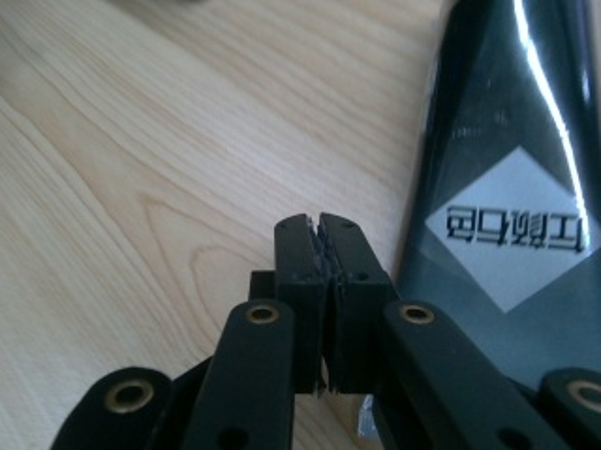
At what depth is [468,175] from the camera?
104 mm

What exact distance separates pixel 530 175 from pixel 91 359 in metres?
0.135

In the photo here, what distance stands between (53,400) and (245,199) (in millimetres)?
87

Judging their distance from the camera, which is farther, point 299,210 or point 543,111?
point 299,210

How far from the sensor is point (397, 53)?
0.505ft

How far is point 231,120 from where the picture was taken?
0.500 feet

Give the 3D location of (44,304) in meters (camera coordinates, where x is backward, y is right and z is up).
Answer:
(-0.135, -0.088, -0.027)

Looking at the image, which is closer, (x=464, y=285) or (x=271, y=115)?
(x=464, y=285)

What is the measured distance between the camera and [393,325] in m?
0.068

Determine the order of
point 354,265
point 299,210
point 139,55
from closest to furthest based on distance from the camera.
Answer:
point 354,265 < point 299,210 < point 139,55

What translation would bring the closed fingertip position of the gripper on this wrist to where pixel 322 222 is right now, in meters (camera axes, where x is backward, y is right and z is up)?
(0.014, 0.002, 0.007)

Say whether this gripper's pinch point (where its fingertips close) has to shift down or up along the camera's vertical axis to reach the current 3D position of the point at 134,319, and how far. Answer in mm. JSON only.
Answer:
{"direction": "down", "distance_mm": 24}

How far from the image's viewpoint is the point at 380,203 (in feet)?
0.432

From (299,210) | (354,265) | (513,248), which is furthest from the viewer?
(299,210)

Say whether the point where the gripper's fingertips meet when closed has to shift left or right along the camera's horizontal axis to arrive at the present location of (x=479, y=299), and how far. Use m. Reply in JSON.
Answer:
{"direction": "right", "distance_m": 0.033}

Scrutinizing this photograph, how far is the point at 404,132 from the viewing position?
0.460 feet

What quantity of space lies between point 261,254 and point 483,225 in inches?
2.54

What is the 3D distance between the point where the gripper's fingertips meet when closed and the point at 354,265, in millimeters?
33

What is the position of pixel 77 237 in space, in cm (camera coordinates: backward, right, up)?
(-14.3, -8.0, -0.4)

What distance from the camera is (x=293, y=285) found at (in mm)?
75

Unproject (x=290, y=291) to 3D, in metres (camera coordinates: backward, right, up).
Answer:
(-0.075, -0.002, -0.012)

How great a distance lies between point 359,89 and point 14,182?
14.0cm

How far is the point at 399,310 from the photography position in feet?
0.237

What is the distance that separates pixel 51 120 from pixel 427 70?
15.3 cm

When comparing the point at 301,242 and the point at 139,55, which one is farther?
the point at 139,55

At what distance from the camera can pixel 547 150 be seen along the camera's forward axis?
3.34 inches

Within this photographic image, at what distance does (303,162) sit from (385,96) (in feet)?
0.126
